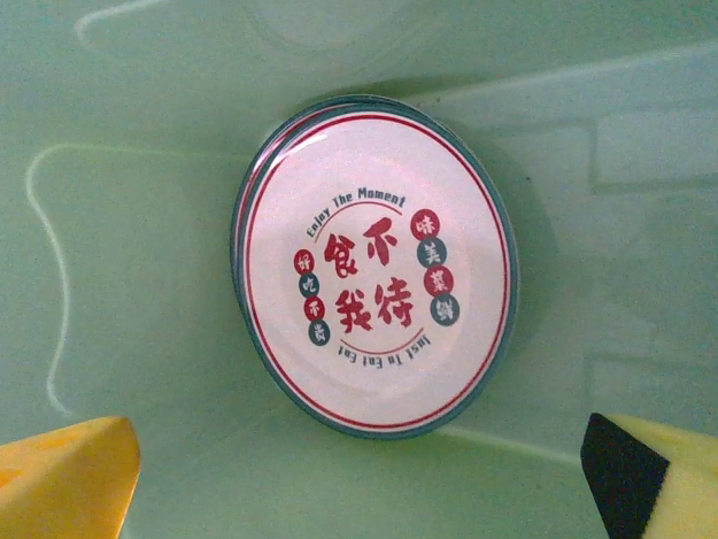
[request] Checking: how far is pixel (318,447) from my camera right now?
A. 10.8 inches B. 5.0 inches
[reply] A.
[request] In this picture, how far from the camera is pixel (245,448)?
A. 26.4 inches B. 10.8 inches C. 16.9 inches
[reply] B.
[request] Given 20 inches, is pixel (167,448) nearer the camera than that?
A. Yes B. No
[reply] A.
[request] How far back from the lens is pixel (429,301)?
A. 9.2 inches B. 4.7 inches
[reply] A.
[request] At what distance from the camera does pixel (160,154) appear?
A. 10.5 inches B. 38.1 inches C. 16.1 inches D. 24.8 inches
[reply] A.
[request] What's the z-distance of pixel (433,105) from the camera?
A. 15.6 inches B. 23.8 inches C. 10.2 inches D. 36.5 inches
[reply] C.
[request] Can you tell how far pixel (421,482) is from the camera?
A. 5.6 inches B. 9.4 inches
[reply] B.
